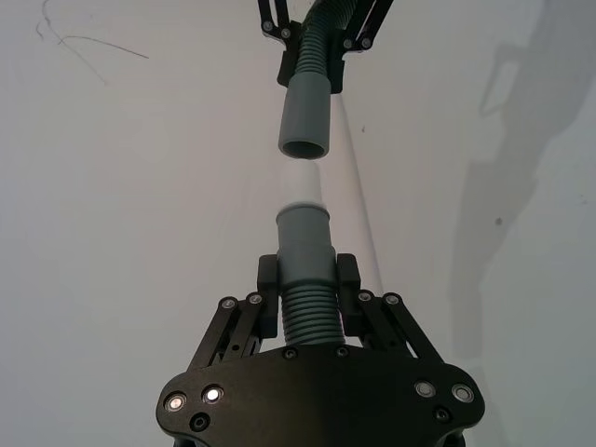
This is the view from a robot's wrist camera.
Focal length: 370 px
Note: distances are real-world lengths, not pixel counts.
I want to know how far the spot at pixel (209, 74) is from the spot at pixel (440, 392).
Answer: 42.8 centimeters
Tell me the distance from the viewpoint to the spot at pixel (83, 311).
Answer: Looks like 31.7 centimeters.
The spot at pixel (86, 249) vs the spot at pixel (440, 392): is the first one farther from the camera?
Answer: Yes.
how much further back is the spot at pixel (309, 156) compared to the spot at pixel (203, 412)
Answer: Looks like 8.2 centimeters.
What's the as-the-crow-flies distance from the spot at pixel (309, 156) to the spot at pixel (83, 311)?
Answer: Straight line: 26.0 centimeters.
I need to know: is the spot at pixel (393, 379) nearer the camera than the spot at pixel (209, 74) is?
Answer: Yes.
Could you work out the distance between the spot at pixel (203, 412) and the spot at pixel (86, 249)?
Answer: Approximately 30.0 centimeters.
